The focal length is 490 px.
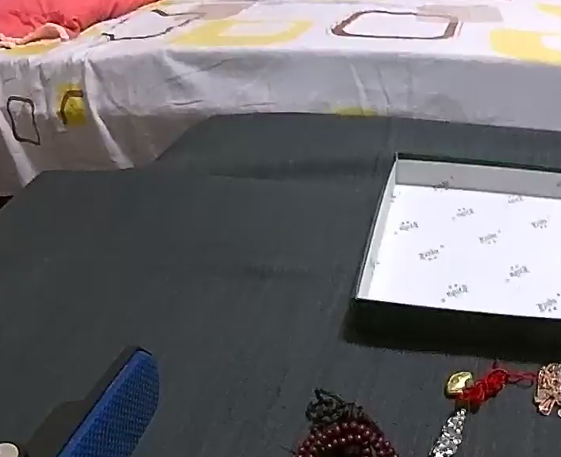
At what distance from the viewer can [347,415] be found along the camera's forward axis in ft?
0.897

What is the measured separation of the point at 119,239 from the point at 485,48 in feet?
1.832

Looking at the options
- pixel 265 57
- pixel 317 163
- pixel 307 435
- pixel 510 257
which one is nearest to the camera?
pixel 307 435

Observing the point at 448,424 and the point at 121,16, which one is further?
the point at 121,16

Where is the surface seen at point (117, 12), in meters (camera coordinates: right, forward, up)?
(-0.460, 1.186, 0.571)

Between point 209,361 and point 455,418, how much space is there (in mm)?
171

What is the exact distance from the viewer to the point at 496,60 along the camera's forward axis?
0.602 m

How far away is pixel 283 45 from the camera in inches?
29.03

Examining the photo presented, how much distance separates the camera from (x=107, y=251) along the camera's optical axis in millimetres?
453

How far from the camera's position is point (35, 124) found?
92.7cm

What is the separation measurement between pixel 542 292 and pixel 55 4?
1267 mm

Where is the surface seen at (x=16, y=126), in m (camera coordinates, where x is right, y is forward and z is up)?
(-0.592, 0.953, 0.213)

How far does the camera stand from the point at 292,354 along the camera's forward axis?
334 mm

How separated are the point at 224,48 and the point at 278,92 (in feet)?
0.423

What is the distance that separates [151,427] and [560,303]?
0.310 metres

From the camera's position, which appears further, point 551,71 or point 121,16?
point 121,16

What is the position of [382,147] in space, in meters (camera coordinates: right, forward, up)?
(0.122, 0.579, 0.098)

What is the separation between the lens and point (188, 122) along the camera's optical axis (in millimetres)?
791

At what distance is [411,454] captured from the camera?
25.8 cm

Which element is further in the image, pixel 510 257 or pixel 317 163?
pixel 317 163

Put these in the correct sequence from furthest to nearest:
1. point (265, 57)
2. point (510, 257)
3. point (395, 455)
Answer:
point (265, 57) > point (510, 257) > point (395, 455)

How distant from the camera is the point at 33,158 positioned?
97.6 centimetres

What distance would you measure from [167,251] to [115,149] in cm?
50.7
